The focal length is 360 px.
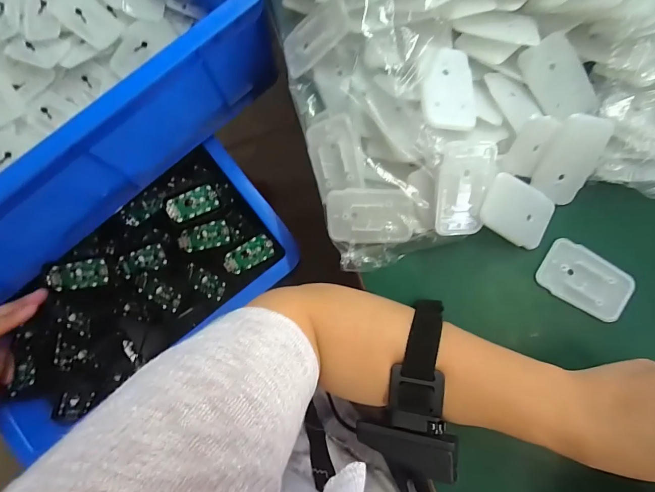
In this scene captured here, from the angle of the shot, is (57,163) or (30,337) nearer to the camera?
(57,163)

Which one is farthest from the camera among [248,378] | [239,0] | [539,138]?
[239,0]

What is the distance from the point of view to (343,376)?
248 mm

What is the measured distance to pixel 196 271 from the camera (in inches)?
18.04

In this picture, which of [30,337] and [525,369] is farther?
[30,337]

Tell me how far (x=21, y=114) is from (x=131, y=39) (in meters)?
0.148

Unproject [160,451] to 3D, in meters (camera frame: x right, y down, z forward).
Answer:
(-0.064, 0.079, 0.136)

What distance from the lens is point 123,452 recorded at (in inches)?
5.22

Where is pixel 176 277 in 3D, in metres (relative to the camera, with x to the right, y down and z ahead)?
(-0.193, 0.040, 0.457)

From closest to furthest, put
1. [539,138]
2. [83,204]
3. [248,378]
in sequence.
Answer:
[248,378], [539,138], [83,204]

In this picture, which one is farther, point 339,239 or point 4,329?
point 4,329

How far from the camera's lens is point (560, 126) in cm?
26.1

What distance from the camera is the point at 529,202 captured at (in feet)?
0.931

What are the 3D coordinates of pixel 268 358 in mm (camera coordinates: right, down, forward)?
(-34, 65, 204)

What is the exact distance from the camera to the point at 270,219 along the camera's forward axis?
0.439 m

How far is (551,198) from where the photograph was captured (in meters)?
0.288

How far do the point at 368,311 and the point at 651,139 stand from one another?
241mm

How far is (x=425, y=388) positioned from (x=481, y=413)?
3.6cm

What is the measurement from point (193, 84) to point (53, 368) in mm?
381

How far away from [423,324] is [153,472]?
18.3 centimetres

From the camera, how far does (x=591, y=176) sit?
279 mm

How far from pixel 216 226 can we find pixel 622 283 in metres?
0.419

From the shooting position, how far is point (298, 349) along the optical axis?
226 mm
